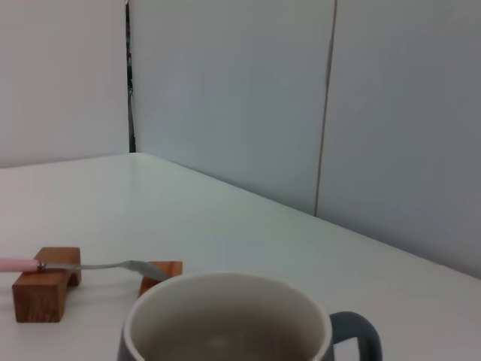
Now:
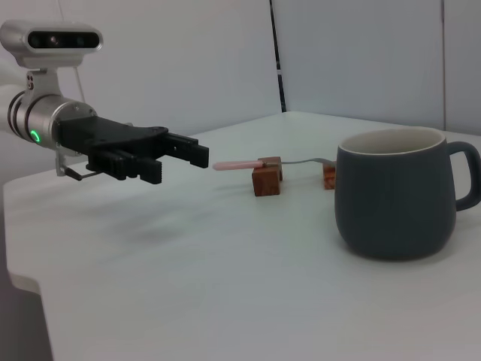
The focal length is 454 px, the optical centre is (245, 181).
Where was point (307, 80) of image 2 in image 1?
[163, 121]
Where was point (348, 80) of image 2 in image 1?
[210, 131]
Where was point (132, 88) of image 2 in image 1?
out of view
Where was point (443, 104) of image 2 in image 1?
[315, 184]
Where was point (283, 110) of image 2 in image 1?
[131, 150]
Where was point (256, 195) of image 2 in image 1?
[19, 320]
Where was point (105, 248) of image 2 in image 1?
out of view
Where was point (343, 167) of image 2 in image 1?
out of view
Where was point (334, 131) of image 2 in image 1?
[184, 195]
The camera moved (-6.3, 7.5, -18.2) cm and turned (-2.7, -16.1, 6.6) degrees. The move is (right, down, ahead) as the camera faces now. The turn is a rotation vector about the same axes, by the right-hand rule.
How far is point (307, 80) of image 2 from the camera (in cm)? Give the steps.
In image 1: (163, 121)
Lens distortion: small
Corrected for the turn = (163, 121) rotated by (2.7, 16.1, -6.6) degrees = (284, 102)
Parallax in x = 284 - 307 = -23 px
Pixels from centre = 284 - 245 = 39 px
Depth = (focal length · move right - pixels from centre · move ahead) / parallax = (454 · (-6.3) - 39 · (-18.2)) / (-23) = (-2860.2 - (-709.8)) / (-23) = -2150.4 / (-23) = 93.5 cm
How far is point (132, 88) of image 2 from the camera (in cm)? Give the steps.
In image 1: out of view, so can't triangulate
Depth ≈ 86.5 cm
